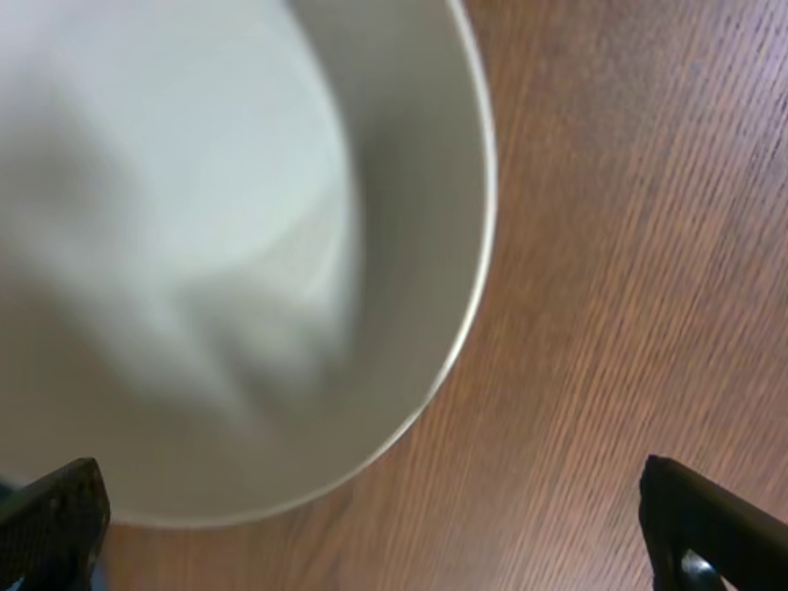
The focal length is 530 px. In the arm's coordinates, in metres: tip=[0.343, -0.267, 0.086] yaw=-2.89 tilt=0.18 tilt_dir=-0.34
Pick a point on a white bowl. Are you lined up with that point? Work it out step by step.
White bowl: pixel (166, 183)
Going straight down, the gripper lands at: (402, 308)
Error right in the picture ≈ -0.080 m
Error up in the picture ≈ 0.040 m
Picture right, in the arm's axes = (cos(yaw), sin(yaw)) = (cos(-2.89), sin(-2.89)) = (-0.969, -0.249)
Picture up, in the arm's axes = (-sin(yaw), cos(yaw)) = (0.249, -0.969)
Move = error right * picture right + error up * picture up = -0.080 * (-0.969, -0.249) + 0.040 * (0.249, -0.969) = (0.087, -0.019) m
New position = tip + move = (0.343, -0.267) + (0.087, -0.019) = (0.430, -0.286) m
Length of the move = sqrt(0.087^2 + (-0.019)^2) = 0.089 m
Lined up (within 0.02 m)? 0.089 >= 0.02, so no
